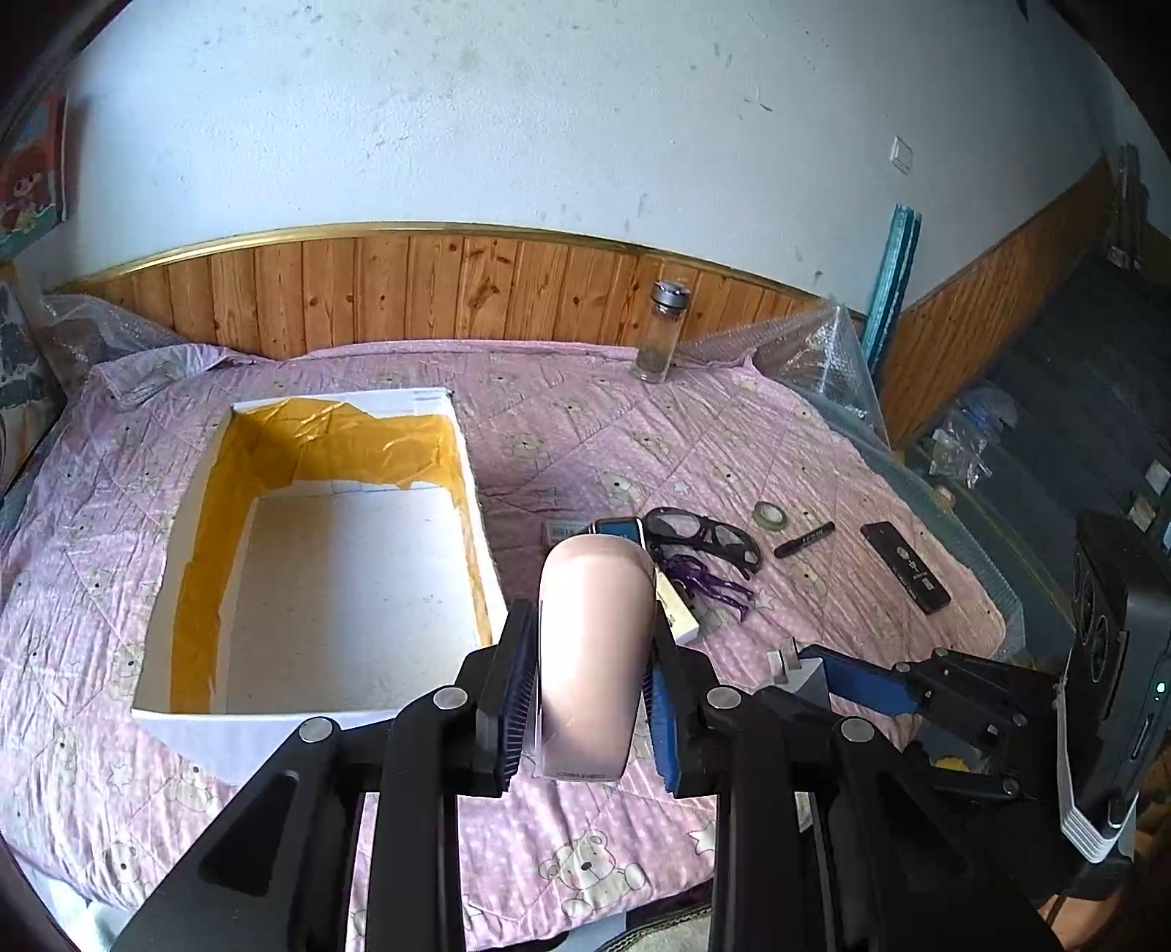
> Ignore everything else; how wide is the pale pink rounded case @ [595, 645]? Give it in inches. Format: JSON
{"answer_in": 1.0}
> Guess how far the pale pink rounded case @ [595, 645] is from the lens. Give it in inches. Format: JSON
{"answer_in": 3.5}
